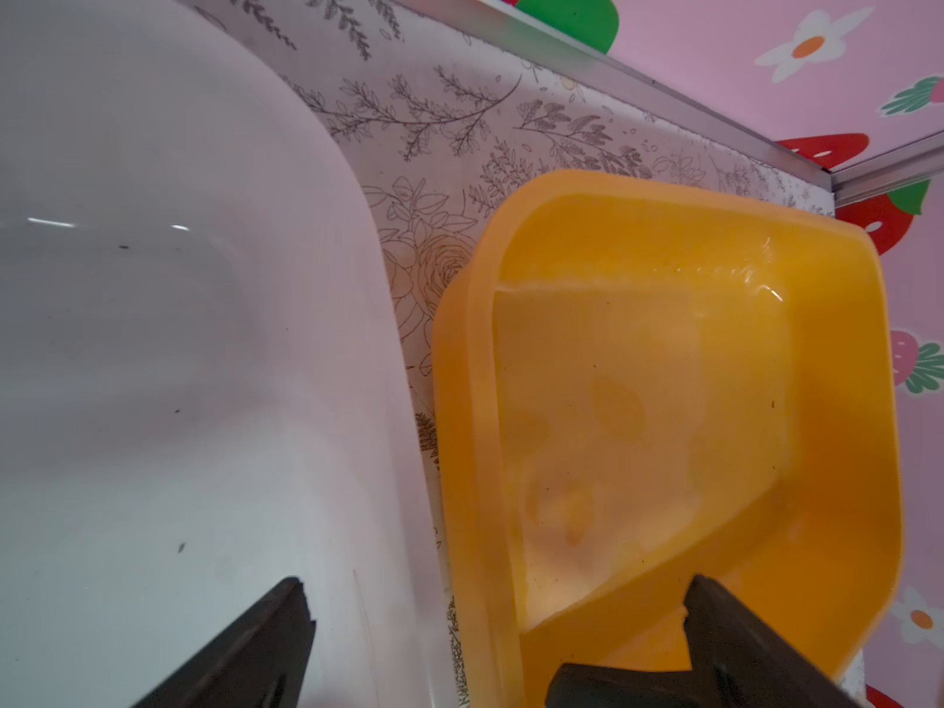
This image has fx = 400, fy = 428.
**Would the hand remain short of the yellow bin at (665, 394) following a 76 mm forward move along its axis? Answer yes or no.**
Yes

**Does the direction the gripper faces take it within 40 mm of the yellow bin? Answer yes or no.**
No

